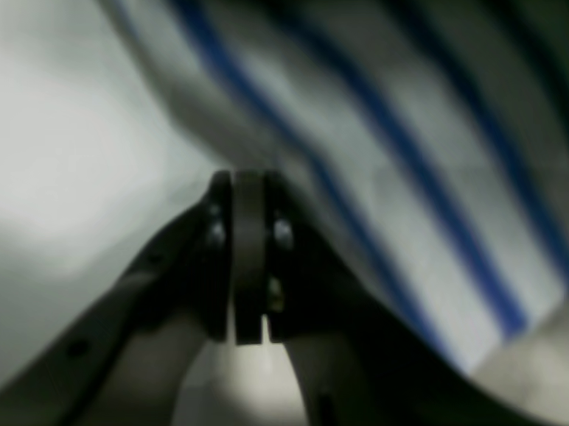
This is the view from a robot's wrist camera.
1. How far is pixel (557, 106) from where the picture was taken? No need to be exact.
5 inches.
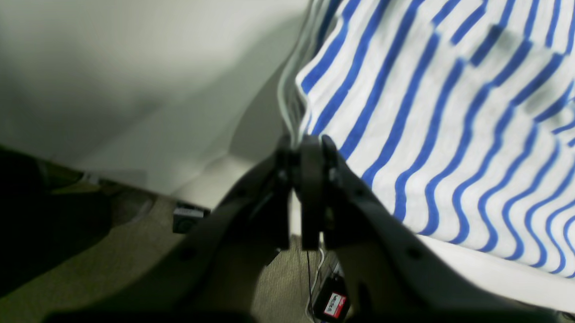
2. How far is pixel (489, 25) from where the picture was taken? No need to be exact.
6 inches.
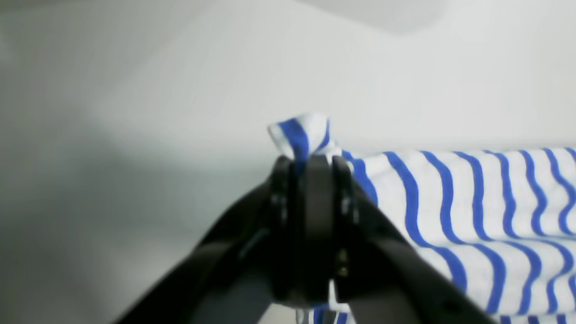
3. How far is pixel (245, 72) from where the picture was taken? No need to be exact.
11 inches.
